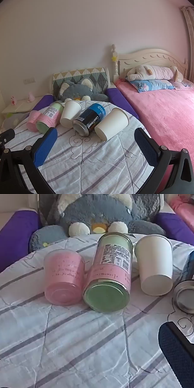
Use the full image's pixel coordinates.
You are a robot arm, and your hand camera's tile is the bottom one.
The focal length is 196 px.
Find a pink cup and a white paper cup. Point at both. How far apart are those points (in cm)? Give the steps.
Pink cup: at (63, 277), depth ≈ 27.0 cm
White paper cup: at (154, 265), depth ≈ 28.2 cm
Offset in the image plane ≈ 13.9 cm
Depth offset = 28.2 - 27.0 = 1.2 cm
Total distance = sqrt(offset in the image plane^2 + depth offset^2) = sqrt(13.9^2 + 1.2^2) = 14.0 cm
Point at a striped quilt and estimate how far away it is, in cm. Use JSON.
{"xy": [80, 360], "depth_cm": 21.9}
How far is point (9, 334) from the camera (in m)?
0.249
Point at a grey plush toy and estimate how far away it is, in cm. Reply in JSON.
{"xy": [96, 208], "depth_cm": 86.6}
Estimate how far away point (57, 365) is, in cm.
21.3
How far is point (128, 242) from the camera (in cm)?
33.7
